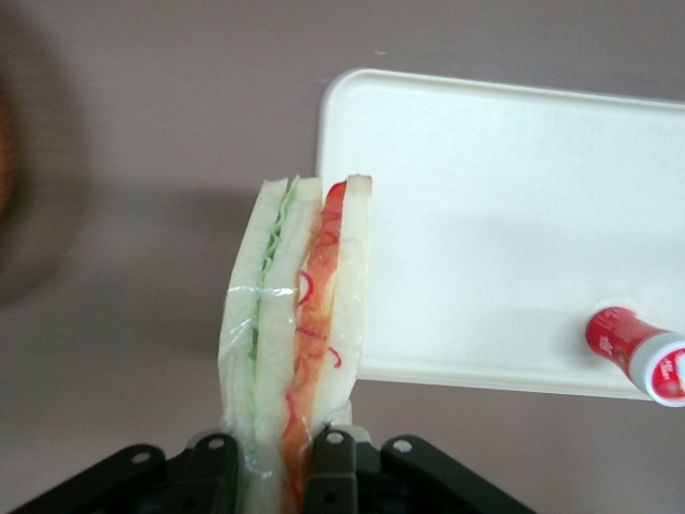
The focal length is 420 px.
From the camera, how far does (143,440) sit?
41.3cm

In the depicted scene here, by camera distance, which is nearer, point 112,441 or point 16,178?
point 16,178

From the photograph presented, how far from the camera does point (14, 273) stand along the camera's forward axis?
369 mm

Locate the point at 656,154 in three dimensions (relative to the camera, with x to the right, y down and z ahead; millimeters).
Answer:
(264, -91, 350)

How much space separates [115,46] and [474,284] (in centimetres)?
35.8

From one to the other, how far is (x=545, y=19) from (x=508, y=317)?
0.818 feet

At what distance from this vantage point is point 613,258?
37.1 cm

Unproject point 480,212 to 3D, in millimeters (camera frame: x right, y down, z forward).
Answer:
(117, -43, 360)

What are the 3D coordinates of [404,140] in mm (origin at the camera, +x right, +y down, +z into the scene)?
(49, -101, 345)

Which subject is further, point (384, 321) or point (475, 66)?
point (384, 321)

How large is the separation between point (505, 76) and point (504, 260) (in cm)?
15.4

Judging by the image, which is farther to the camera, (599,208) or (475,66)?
(599,208)

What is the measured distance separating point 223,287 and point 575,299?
1.057 feet

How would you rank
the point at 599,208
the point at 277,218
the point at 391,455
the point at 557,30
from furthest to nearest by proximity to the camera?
the point at 599,208, the point at 557,30, the point at 277,218, the point at 391,455

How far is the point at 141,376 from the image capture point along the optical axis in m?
0.40

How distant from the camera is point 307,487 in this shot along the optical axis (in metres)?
0.09

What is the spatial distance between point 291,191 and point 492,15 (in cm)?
26.6

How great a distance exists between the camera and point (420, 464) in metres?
0.10

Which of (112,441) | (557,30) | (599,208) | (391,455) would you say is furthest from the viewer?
(112,441)

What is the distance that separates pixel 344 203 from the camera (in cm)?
16.2

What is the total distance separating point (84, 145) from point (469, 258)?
1.123ft

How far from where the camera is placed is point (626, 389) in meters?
0.40

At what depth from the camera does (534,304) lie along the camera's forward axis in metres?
0.38
